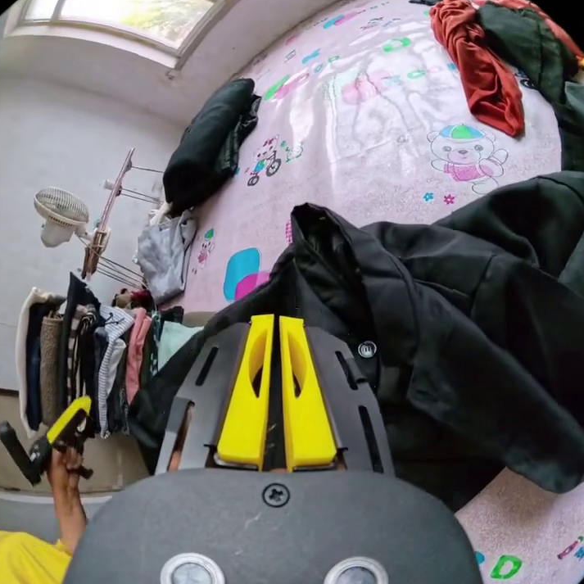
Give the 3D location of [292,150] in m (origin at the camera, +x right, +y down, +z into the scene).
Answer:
(0.008, -0.360, 0.531)

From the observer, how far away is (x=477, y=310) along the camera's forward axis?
0.158 m

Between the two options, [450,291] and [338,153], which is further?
[338,153]

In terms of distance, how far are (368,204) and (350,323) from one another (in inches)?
7.81

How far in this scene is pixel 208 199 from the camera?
82.6cm

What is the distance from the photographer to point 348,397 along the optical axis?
2.86 inches

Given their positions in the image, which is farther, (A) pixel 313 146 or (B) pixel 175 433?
(A) pixel 313 146

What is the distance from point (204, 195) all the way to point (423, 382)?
2.972 ft

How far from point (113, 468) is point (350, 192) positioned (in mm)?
2419

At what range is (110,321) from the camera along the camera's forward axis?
557 millimetres

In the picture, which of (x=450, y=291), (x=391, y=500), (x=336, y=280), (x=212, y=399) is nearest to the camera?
(x=391, y=500)

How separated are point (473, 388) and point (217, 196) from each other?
0.862m

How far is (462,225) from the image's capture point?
0.213 m

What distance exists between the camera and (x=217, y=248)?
0.667 meters

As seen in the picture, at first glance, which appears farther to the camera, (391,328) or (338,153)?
(338,153)

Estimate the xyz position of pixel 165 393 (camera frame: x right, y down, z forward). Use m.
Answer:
(-0.286, 0.225, 0.437)

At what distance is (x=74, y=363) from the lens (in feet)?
1.468

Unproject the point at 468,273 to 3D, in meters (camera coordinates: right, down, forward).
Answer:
(0.157, -0.020, 0.173)

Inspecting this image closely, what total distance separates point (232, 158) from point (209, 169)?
86 mm

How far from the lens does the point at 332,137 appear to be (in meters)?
0.446

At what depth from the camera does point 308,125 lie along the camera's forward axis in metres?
0.515

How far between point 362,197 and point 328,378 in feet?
1.171

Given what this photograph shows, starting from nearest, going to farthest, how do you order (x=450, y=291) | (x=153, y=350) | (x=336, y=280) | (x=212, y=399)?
(x=212, y=399) < (x=450, y=291) < (x=336, y=280) < (x=153, y=350)
